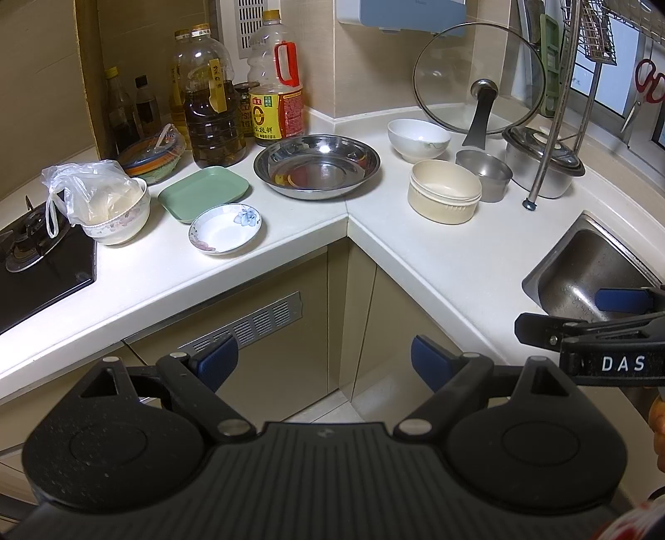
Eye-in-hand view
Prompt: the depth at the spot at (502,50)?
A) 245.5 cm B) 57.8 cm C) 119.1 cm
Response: B)

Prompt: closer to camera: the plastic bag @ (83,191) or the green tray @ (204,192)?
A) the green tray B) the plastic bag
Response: B)

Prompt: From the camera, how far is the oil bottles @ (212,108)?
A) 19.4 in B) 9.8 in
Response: A)

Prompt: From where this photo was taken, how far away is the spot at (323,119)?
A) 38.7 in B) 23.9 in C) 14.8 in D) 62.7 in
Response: B)

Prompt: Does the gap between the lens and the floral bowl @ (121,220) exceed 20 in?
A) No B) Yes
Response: A)

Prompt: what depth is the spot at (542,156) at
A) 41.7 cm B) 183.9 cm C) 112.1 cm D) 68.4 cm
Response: A)

